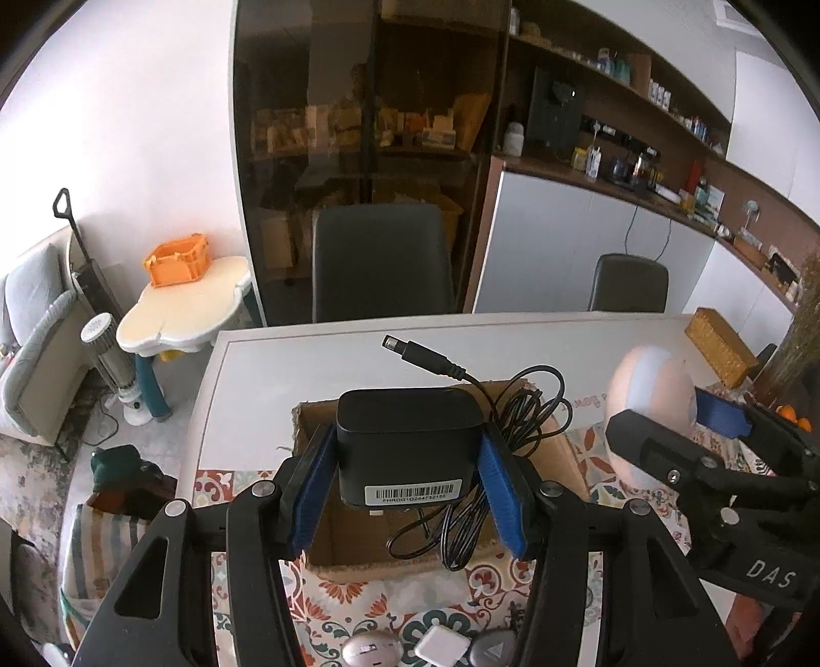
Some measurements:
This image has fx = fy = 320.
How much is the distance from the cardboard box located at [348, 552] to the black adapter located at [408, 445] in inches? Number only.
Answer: 11.2
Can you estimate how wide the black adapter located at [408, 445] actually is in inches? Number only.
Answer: 1.9
